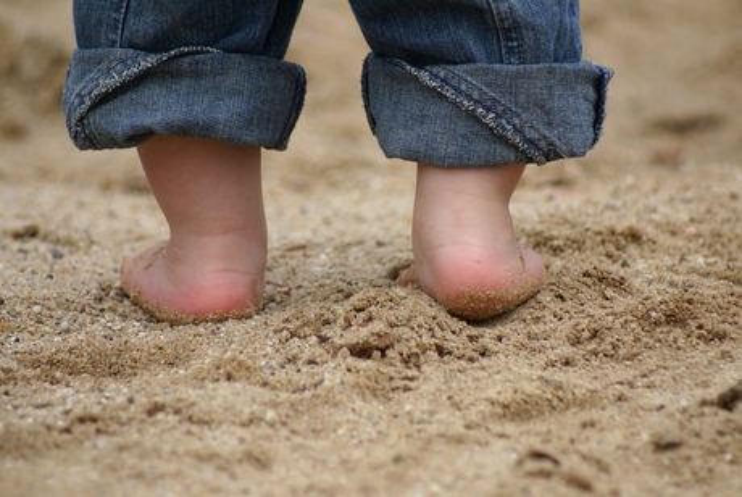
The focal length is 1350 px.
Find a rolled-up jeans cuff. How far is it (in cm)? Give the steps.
Position in the image: (486, 112)
Edge pixels: (366, 108), (602, 112)
Apparent size = √((602 - 366)² + (112 - 108)²) = 236 px
True size ≈ 10.5 cm
Distance = focal length × true size / apparent size = 1350 × 10.5 / 236 = 60.1 cm
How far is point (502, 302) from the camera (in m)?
0.62
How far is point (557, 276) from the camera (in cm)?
65.8
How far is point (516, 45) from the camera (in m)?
0.60
